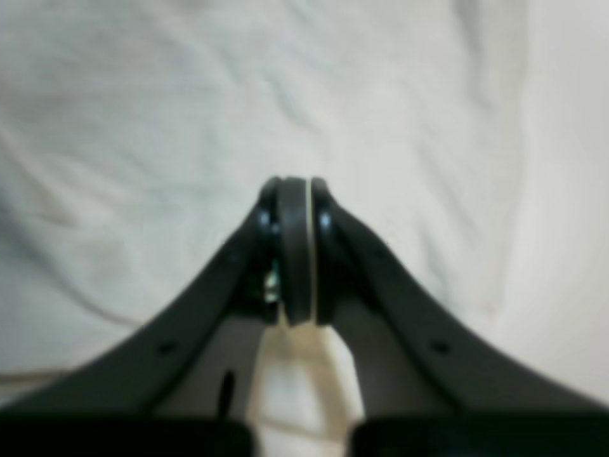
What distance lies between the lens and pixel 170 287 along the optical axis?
17.1 centimetres

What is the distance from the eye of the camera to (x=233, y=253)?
8.6cm

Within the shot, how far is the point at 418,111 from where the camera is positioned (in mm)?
187

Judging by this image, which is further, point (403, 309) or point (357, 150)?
point (357, 150)

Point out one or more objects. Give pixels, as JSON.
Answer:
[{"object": "t-shirt", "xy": [90, 159]}]

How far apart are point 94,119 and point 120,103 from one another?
1.5cm

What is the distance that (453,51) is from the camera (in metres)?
0.189

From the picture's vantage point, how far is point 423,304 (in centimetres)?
6.8

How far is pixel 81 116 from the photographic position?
0.171 meters

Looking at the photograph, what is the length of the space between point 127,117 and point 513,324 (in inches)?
9.03

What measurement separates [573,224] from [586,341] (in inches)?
2.61

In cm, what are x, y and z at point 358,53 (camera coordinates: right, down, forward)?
(2.9, -9.3, 18.5)

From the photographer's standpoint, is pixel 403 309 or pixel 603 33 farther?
pixel 603 33

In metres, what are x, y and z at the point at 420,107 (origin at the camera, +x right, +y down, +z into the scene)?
(0.062, -0.065, 0.187)

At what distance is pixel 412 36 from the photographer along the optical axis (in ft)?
0.616

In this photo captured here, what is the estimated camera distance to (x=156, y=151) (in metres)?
0.173

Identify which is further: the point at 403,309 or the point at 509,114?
the point at 509,114

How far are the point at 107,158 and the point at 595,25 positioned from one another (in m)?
0.277
